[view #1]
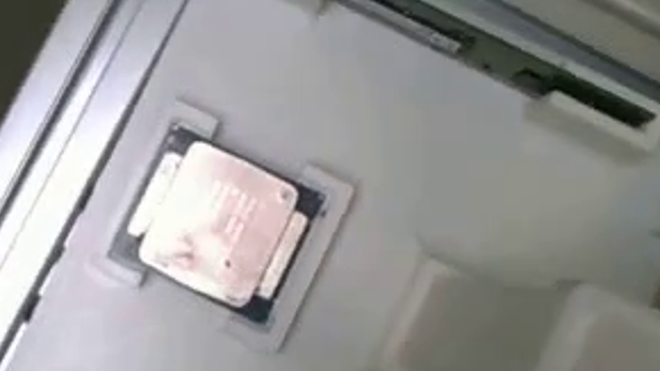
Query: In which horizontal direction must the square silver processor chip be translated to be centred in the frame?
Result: right
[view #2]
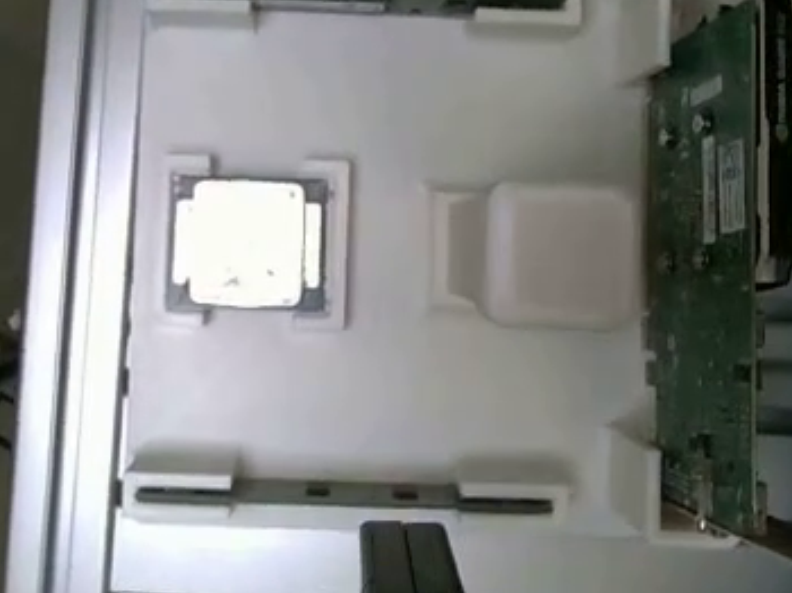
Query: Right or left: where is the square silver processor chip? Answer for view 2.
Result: left
